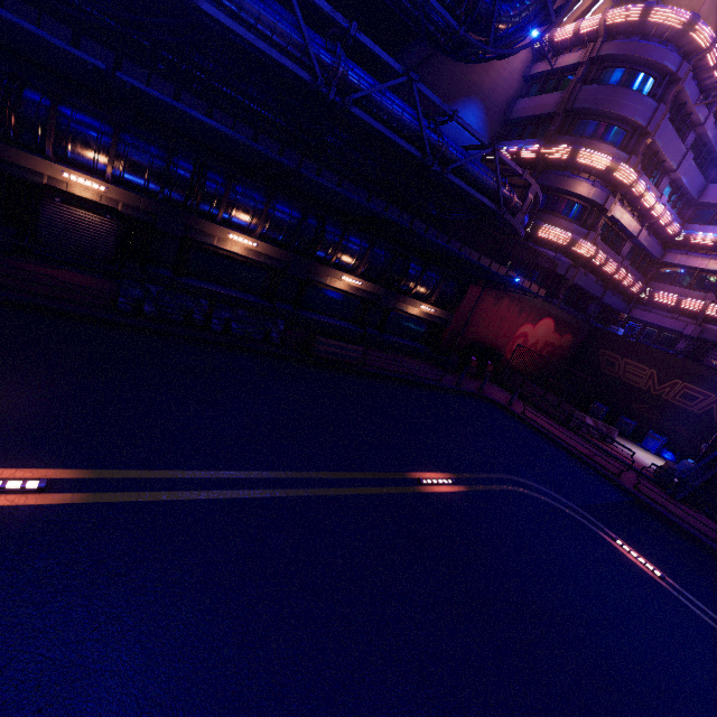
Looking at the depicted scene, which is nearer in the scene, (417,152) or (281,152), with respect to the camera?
(281,152)

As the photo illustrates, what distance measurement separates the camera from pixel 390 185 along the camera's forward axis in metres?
16.9

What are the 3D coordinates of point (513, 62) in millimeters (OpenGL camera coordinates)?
(11104, 21206, -25656)

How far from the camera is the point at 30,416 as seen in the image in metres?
5.73

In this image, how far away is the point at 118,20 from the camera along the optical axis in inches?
433

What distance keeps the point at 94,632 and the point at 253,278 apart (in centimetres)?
1373

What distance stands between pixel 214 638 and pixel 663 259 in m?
37.2

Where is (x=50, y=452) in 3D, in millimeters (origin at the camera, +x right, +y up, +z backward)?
(-4500, -1369, -5246)

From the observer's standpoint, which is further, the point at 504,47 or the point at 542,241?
the point at 542,241

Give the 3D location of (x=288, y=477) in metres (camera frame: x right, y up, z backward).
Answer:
(-1.33, -2.26, -6.80)

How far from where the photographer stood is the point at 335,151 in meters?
15.2

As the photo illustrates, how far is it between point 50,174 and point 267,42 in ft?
26.0

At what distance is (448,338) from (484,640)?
1728 cm

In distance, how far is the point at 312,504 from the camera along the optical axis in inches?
251

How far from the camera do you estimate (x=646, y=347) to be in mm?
24562

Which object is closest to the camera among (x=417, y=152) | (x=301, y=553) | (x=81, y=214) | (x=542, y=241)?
(x=301, y=553)

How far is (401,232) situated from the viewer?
48.2 ft

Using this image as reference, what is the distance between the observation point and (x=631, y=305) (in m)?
27.7

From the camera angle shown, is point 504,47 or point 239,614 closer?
point 239,614

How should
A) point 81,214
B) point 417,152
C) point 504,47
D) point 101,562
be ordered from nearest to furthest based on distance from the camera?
point 101,562 < point 81,214 < point 417,152 < point 504,47

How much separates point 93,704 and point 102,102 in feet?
42.0

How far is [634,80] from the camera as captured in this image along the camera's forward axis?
2155 cm

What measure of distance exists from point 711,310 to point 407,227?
87.2ft
